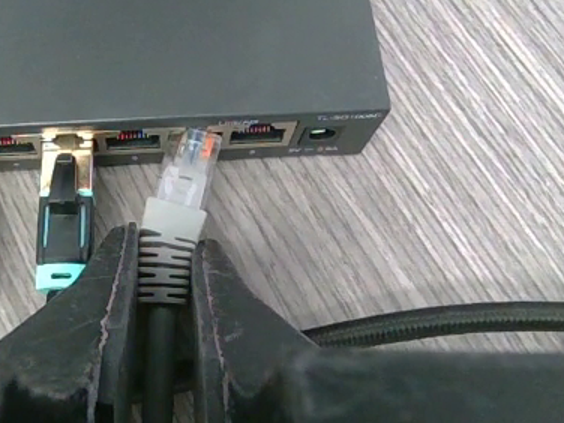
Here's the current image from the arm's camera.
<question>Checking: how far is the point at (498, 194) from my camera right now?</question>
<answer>174 millimetres.</answer>
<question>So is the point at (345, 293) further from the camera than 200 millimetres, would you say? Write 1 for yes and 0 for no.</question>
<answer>0</answer>
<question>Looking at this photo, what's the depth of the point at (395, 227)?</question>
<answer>167 millimetres.</answer>
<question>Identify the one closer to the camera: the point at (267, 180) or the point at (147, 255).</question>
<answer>The point at (147, 255).</answer>
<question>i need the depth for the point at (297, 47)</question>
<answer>147 millimetres.</answer>
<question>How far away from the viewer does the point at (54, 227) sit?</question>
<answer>136 millimetres.</answer>
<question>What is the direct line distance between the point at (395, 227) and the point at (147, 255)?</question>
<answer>65 millimetres.</answer>
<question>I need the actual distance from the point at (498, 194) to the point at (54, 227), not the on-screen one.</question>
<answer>110 millimetres.</answer>
